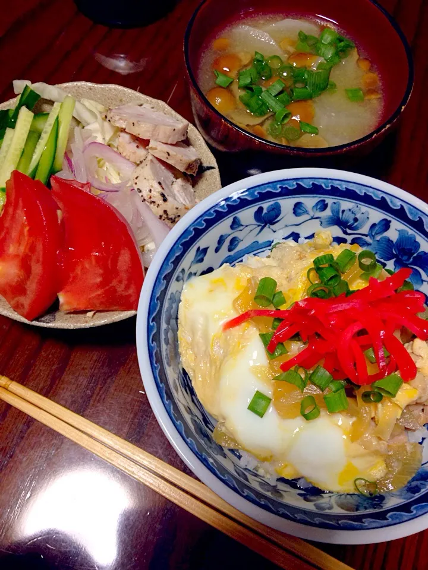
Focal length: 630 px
Quick one: depth of the soft cooked egg white?
(1) 9.8in
(2) 4.5in
=> 1
Find the distance between the miso soup and the camera.
(1) 13.1in
(2) 21.6in
(3) 8.0in
=> 1
depth from camera for the cucumber stick at 63,130
(1) 12.8in
(2) 22.1in
=> 1
Work out how far the grilled chicken slice at 148,123 is from the camera's viewpoint.
(1) 12.5in
(2) 118.6in
(3) 55.9in
(4) 26.4in
=> 1
